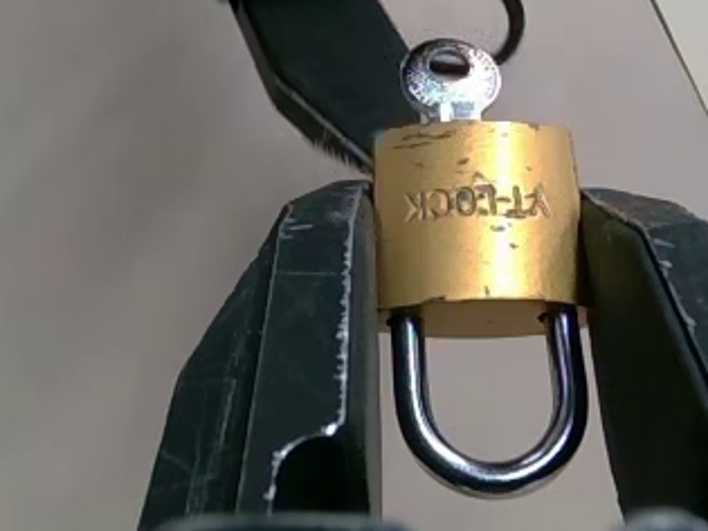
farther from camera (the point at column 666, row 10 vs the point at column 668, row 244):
The point at column 666, row 10
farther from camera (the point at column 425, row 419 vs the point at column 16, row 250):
The point at column 16, row 250
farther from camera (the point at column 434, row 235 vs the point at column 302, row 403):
The point at column 434, row 235
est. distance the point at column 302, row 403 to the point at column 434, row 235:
37 mm
